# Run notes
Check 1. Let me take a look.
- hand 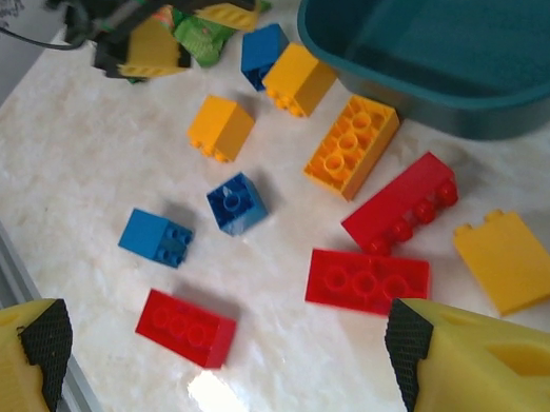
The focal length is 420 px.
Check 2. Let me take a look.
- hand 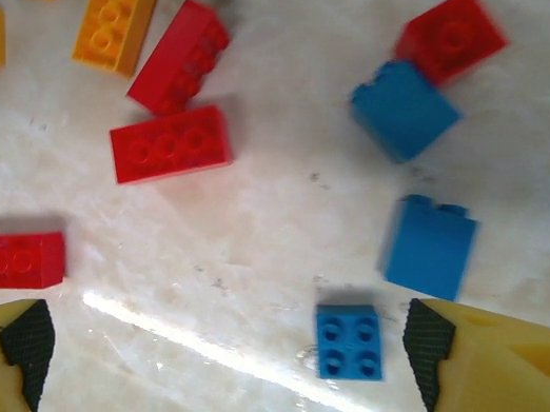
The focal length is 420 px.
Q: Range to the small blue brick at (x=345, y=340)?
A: ~202 mm.
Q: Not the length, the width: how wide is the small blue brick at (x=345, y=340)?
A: ~31 mm.
